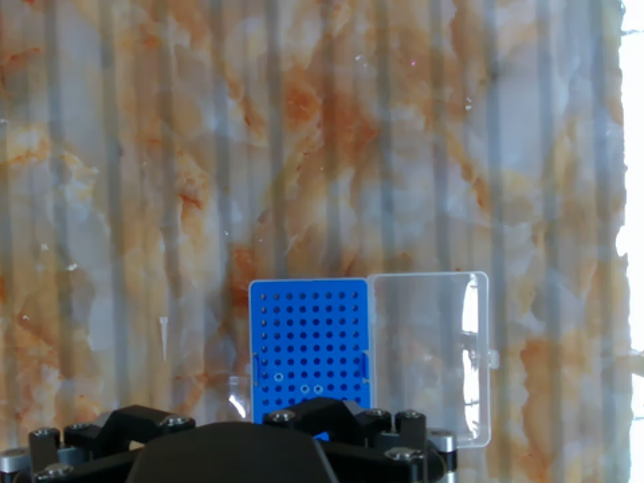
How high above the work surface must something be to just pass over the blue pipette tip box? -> Roughly 3.4 cm.
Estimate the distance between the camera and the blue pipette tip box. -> Roughly 41.5 cm.
